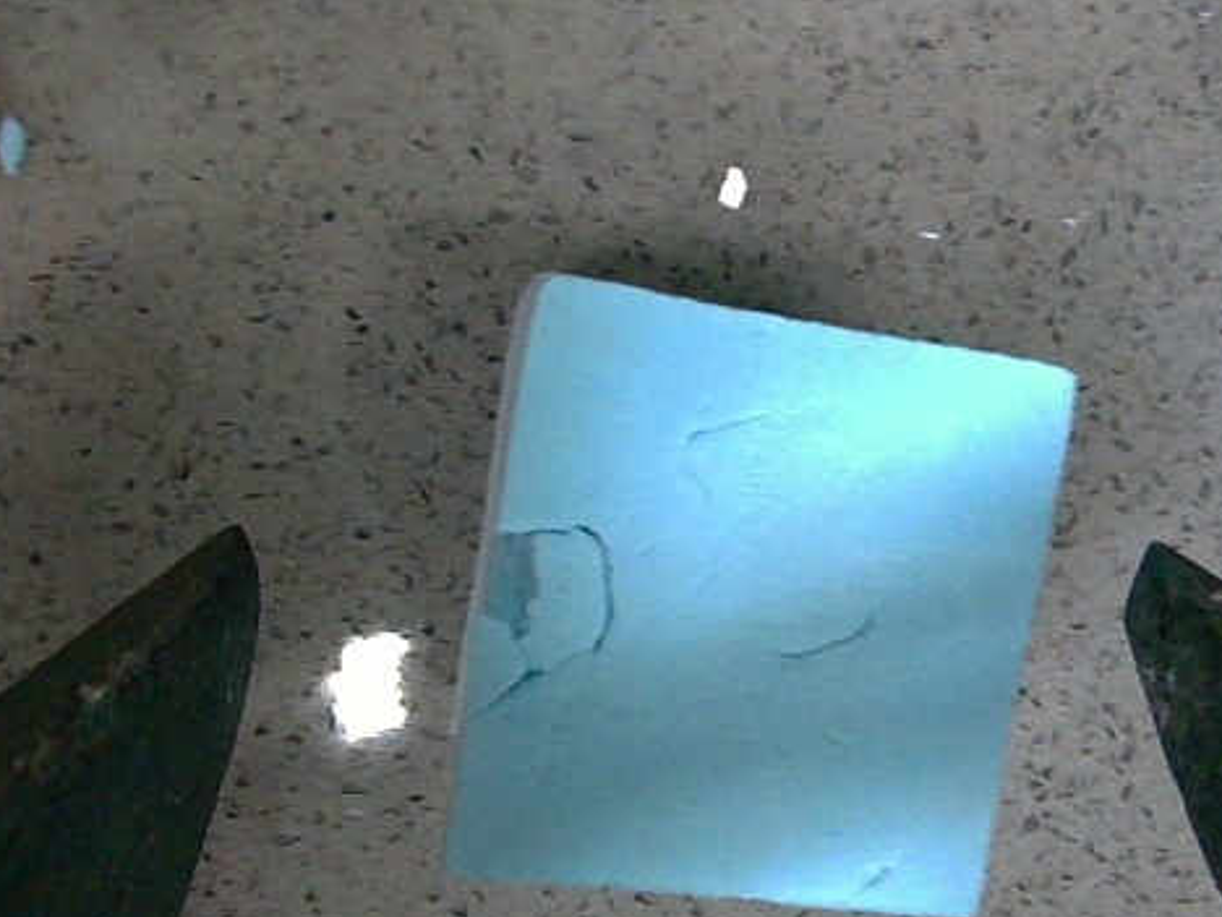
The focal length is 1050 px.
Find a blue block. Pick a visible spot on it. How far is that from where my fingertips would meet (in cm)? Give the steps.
Where the fingertips would meet: at (696, 573), depth ≈ 10.2 cm
Blue block: at (763, 557), depth ≈ 10.5 cm
Ahead = object depth - fingertip depth = 10.5 - 10.2 = 0.3 cm
Right of the fingertips ≈ 0.7 cm
Down from the fingertips ≈ -0.1 cm
Distance = √(ahead² + right² + down²) = √(0.3² + 0.7² + (-0.1)²) = 0.8 cm
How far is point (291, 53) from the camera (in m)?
0.157
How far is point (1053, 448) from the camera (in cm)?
10.9
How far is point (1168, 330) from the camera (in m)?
0.174
